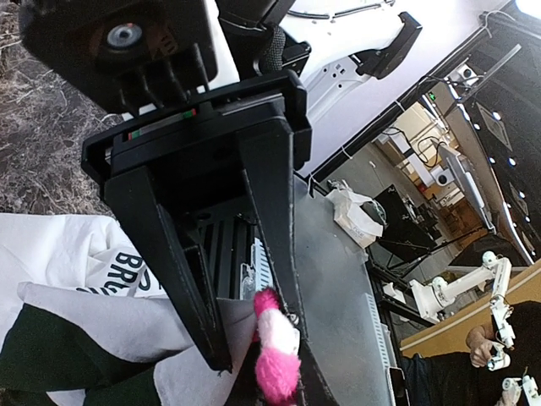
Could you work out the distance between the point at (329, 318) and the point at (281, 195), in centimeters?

about 52.1 cm

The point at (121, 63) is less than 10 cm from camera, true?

yes

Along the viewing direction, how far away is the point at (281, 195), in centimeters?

about 10.4 cm

